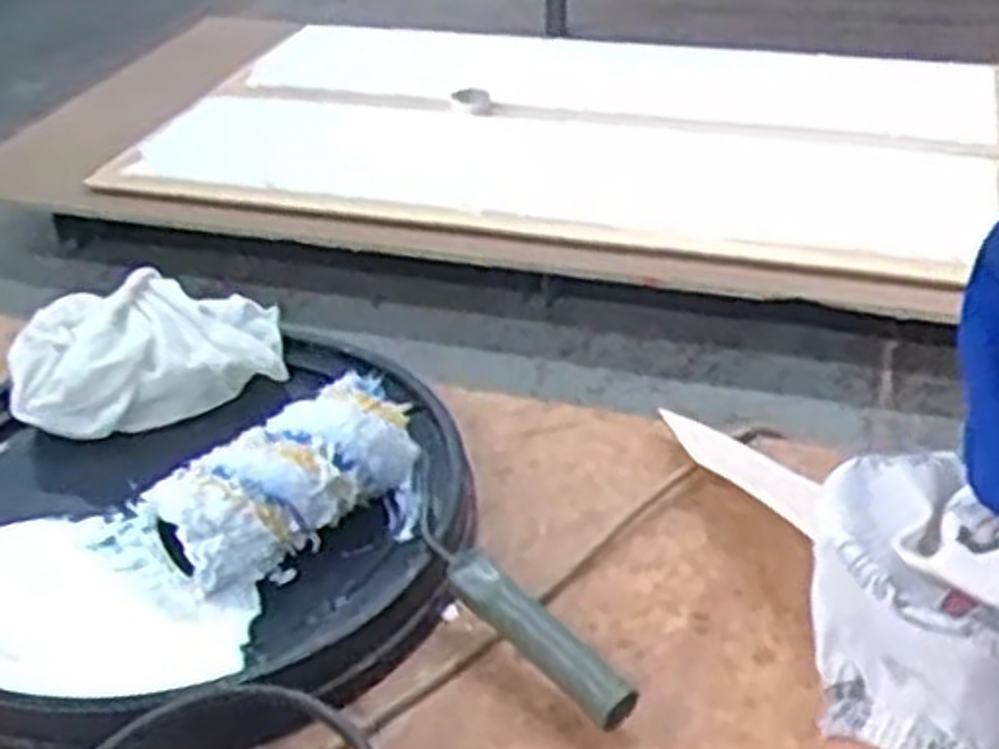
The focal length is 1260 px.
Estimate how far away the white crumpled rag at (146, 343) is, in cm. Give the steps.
Edge pixels: (9, 400), (280, 311)
Real size: about 16.9 cm
Apparent size = sqrt((280 - 9)^2 + (400 - 311)^2) = 285 px
Distance from the camera = focal length * real size / apparent size = 1260 * 16.9 / 285 = 74.7 cm
